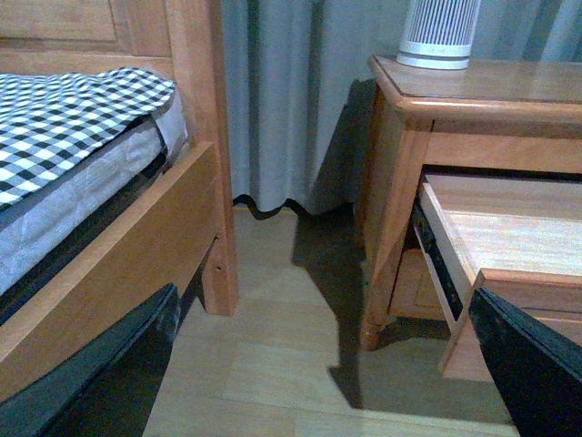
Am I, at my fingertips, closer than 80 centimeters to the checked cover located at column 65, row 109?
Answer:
yes
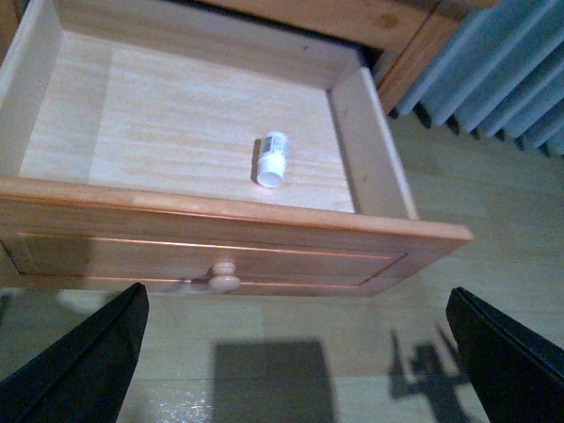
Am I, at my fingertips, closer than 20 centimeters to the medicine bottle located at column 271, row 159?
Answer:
no
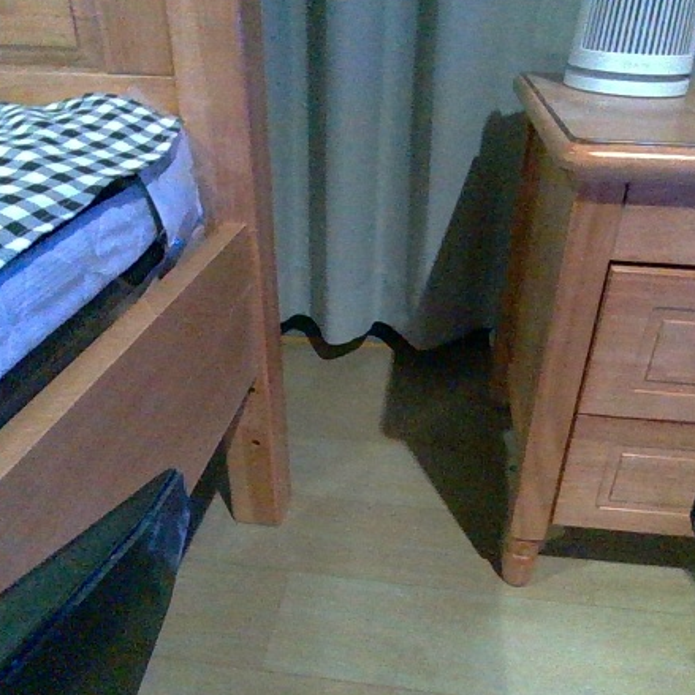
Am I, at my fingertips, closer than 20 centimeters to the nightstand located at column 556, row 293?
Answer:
no
